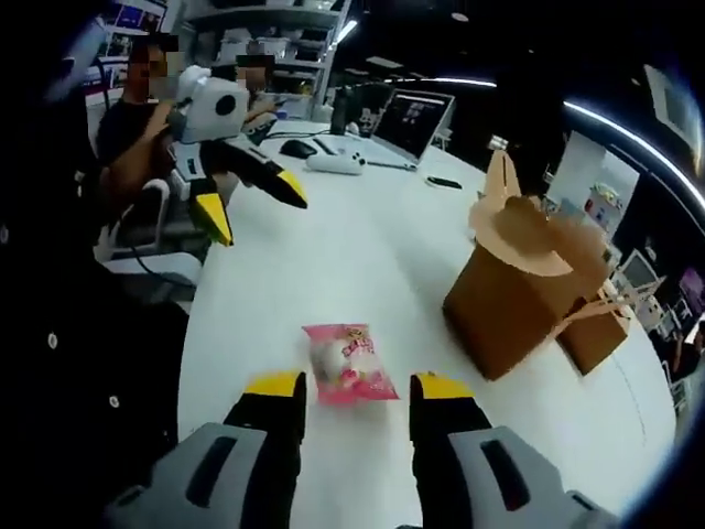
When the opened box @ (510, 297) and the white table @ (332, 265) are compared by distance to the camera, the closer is the opened box.
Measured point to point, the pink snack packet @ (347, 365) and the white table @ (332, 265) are 0.128 m apart.
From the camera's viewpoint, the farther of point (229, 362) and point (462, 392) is point (229, 362).
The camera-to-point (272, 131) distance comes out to 0.800 m.
